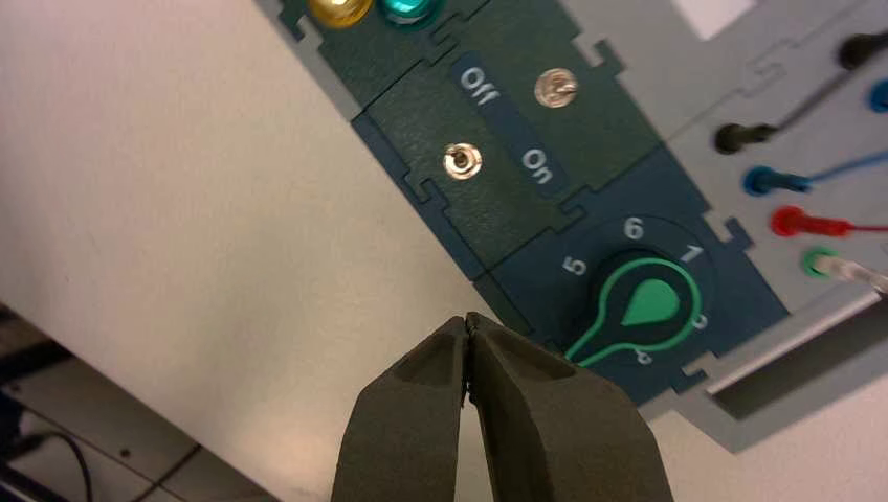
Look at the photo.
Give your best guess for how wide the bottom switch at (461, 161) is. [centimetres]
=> 1.8 centimetres
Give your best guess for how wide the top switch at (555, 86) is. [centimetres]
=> 1.9 centimetres
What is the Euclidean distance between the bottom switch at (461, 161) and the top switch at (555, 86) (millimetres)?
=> 54 millimetres
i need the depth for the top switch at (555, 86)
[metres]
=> 0.201 metres
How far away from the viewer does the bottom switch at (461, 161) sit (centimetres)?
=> 21.2 centimetres
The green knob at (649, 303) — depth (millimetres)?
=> 189 millimetres
